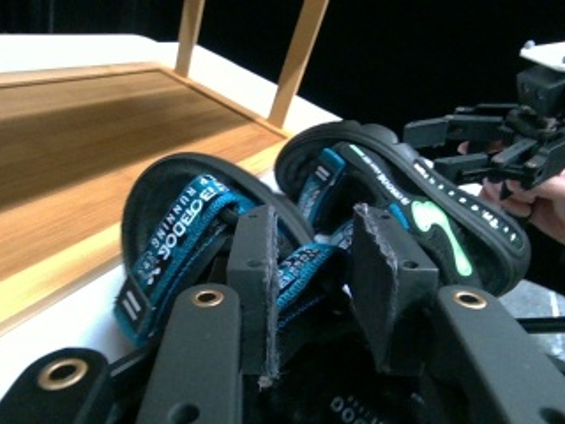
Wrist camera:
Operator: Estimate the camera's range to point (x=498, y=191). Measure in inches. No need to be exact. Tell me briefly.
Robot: The range from the camera to point (x=498, y=191) is 14 inches.
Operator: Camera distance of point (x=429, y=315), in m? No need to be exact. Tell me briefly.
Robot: The z-distance from the camera to point (x=429, y=315) is 0.07 meters.
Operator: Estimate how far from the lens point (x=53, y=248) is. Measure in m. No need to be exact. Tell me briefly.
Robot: The distance from the camera to point (x=53, y=248) is 0.20 meters.
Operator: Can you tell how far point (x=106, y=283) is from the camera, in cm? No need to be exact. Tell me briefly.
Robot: In camera coordinates, point (x=106, y=283) has a depth of 20 centimeters.
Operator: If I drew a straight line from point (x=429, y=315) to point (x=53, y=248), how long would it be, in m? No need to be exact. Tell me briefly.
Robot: The distance from point (x=429, y=315) to point (x=53, y=248) is 0.20 meters.
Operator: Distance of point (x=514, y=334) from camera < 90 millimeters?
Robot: yes
